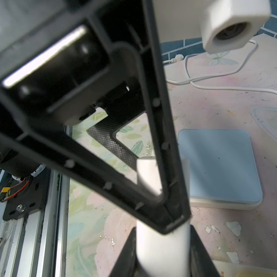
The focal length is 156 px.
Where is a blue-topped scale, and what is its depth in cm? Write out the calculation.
Pixel: (220, 165)
Edge pixels: (212, 129), (229, 208)
Apparent span = sqrt((229 - 212)^2 + (208 - 129)^2) = 81 px
True span: about 12.8 cm
Depth = focal length * true span / apparent span = 156 * 12.8 / 81 = 24.7 cm
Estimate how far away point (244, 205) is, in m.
0.219
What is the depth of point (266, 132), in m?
0.315
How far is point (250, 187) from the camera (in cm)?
22.2
